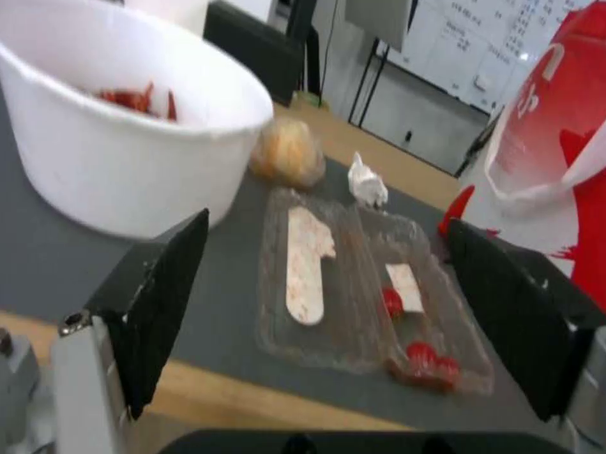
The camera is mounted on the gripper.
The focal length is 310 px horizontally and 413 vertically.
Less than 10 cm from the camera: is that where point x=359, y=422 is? no
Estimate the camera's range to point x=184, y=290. The depth is 10.5 cm.
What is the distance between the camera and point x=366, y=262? I'd estimate 34.1 cm.
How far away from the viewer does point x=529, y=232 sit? Around 36.5 cm.
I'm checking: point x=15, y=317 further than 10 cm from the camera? yes
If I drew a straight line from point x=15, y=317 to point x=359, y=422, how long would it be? About 22.9 cm, straight-line.
